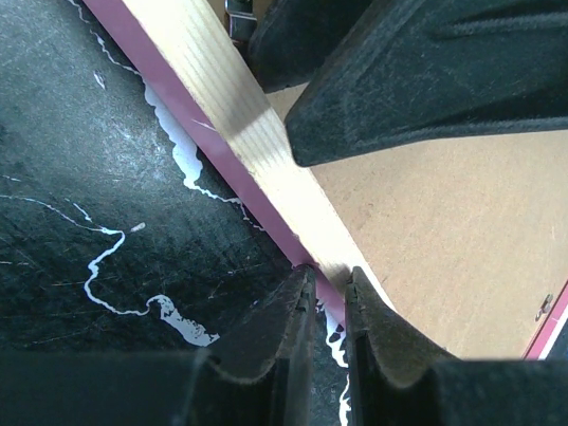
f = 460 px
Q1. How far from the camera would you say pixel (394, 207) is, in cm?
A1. 17.5 cm

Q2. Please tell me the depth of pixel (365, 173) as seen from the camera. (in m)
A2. 0.160 m

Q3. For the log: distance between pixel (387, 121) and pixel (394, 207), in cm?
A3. 8.9 cm

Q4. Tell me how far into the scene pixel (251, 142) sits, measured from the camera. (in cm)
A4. 11.3 cm

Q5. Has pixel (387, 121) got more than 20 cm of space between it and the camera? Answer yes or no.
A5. No

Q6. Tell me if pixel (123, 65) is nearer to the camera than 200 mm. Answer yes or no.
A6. Yes

